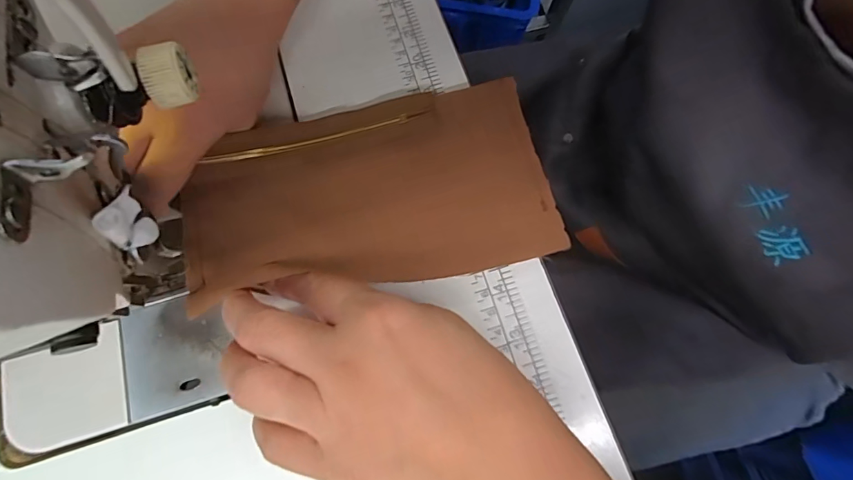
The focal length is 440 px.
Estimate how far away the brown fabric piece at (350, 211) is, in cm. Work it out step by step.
Edges: (185, 231), (543, 167)
True size ≈ 20.7 cm
Apparent size = √((543 - 185)² + (231 - 167)²) = 364 px
Depth = focal length × true size / apparent size = 440 × 20.7 / 364 = 25.0 cm
